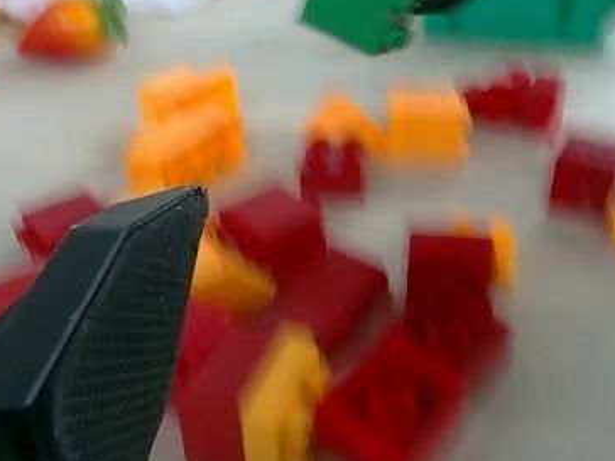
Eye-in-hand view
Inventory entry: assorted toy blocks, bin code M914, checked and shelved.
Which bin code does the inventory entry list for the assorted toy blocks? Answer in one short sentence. The bin code is M914.
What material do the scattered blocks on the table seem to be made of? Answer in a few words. Probably plastic
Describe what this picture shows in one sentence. A blurry close-up shows red, orange and yellow toy-like blocks scattered on a pale surface, with a dark ridged gripper finger at the left and green objects near the top.
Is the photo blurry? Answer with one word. Yes
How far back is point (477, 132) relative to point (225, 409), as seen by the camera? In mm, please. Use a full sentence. Subtracting the depth of point (225, 409) from that of point (477, 132) gives 210 millimeters.
